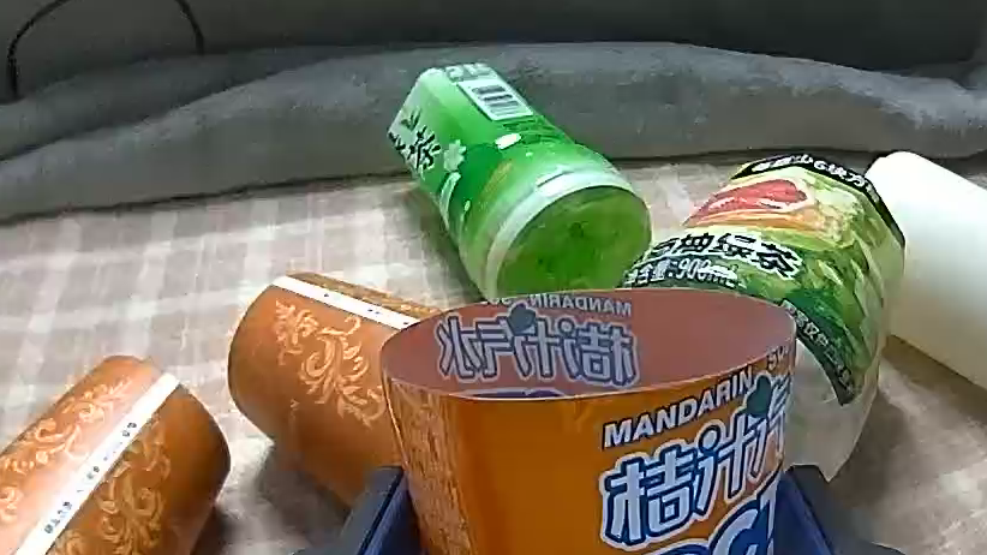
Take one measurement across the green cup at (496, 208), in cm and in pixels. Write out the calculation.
Real size ≈ 5.9 cm
Edges: (458, 256), (559, 129)
Apparent size = √((559 - 458)² + (256 - 129)²) = 162 px
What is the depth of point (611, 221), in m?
0.25
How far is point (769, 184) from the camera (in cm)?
23.4
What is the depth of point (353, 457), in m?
0.17
